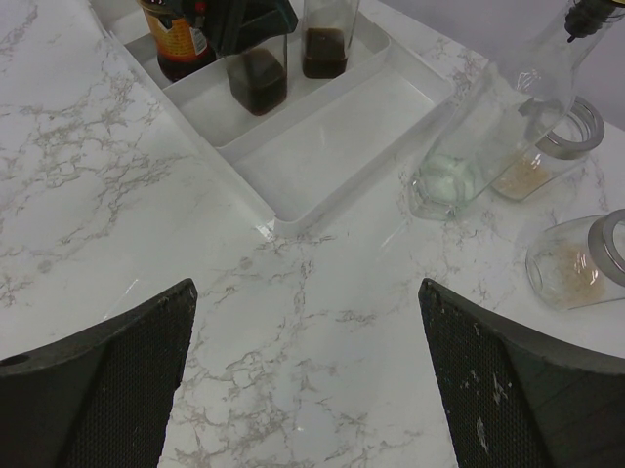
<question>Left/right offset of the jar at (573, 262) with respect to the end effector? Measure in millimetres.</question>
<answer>238 millimetres right</answer>
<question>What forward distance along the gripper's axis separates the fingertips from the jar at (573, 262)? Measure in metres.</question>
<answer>0.118 metres</answer>
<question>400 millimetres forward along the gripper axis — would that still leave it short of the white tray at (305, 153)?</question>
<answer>No</answer>
